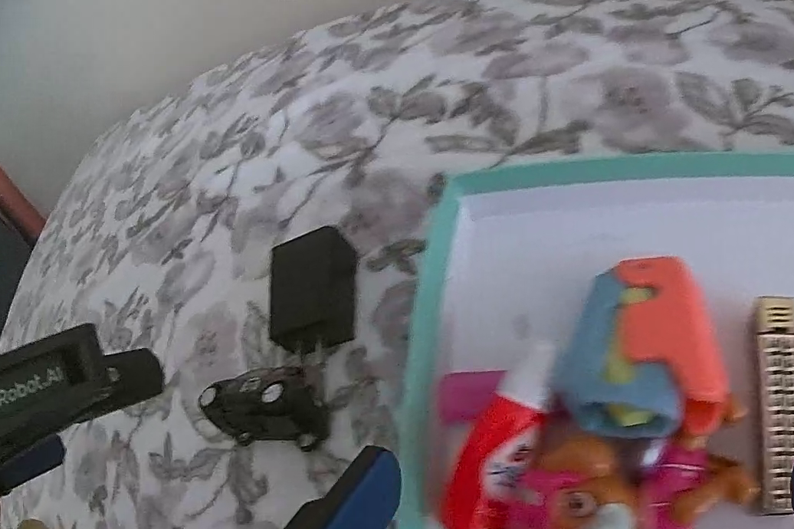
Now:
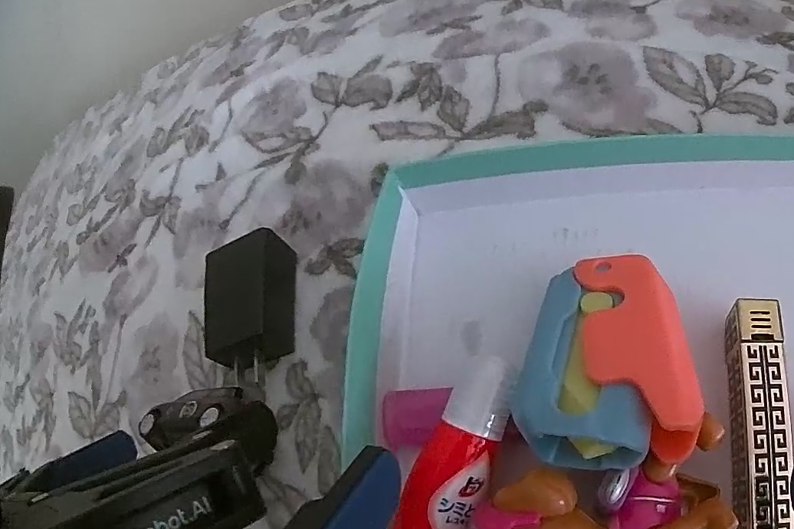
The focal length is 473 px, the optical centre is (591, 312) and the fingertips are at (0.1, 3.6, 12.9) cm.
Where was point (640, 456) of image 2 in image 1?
[672, 424]
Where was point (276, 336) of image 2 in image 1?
[338, 323]
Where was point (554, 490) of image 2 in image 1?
[595, 454]
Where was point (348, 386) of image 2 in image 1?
[409, 369]
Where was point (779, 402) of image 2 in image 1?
out of view
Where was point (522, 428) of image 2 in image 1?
[568, 402]
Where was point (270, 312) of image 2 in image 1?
[333, 302]
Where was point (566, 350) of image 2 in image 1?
[608, 335]
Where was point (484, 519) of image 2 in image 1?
[532, 479]
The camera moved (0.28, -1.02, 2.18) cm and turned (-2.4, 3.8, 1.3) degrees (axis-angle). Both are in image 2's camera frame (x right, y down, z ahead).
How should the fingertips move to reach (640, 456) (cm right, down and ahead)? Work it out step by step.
Match in image 1: (672, 424)
Lens distortion: small
With the camera's turn undone = (672, 424) rotated by (2.4, -3.8, -1.3) degrees = (642, 401)
Disparity in y = 401 - 456 = -55 px
Pixels from centre = 401 - 312 = 89 px
Depth = (focal length * move down - pixels from centre * move ahead) / disparity = (473 * (-1.02) - 89 * 2.18) / (-55) = (-482.46 - 194.02) / (-55) = -676.48 / (-55) = 12.3 cm
Right of the camera: about 1.3 cm
Down from the camera: about 3.9 cm
From the fingertips = (right, down, depth) - fingertips = (1.3, 3.9, 12.3) - (0.1, 3.6, 12.9) = (1.2, 0.3, -0.6) cm
Between the fingers? yes
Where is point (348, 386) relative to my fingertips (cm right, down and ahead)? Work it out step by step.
Match in image 1: (409, 369)
Lens distortion: too large to triangulate
Depth by eye: about 13.6 cm
Right of the camera: about -7.8 cm
Down from the camera: about 2.4 cm
From the fingertips = (right, down, depth) - fingertips = (-7.8, 2.4, 13.6) - (0.1, 3.6, 12.9) = (-7.9, -1.2, 0.7) cm
Between the fingers? no
